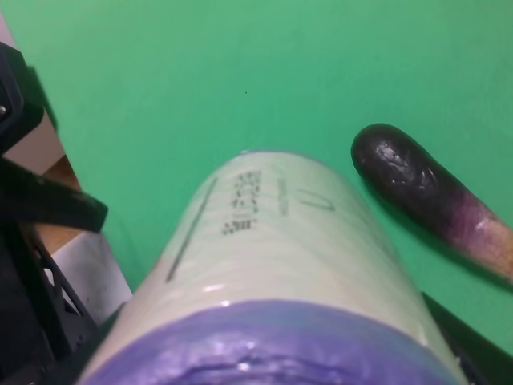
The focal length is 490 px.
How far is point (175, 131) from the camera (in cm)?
44.4
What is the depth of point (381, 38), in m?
0.39
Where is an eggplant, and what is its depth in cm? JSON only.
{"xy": [390, 160], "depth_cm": 33.2}
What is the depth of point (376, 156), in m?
0.34
